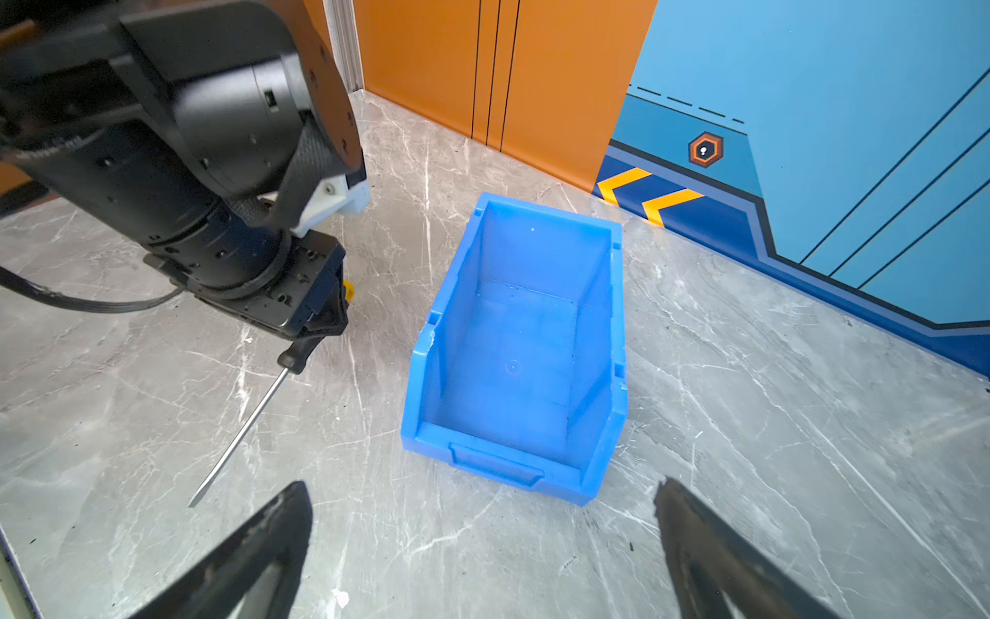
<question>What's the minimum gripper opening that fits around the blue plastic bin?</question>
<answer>0.152m</answer>
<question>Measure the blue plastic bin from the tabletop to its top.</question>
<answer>0.113m</answer>
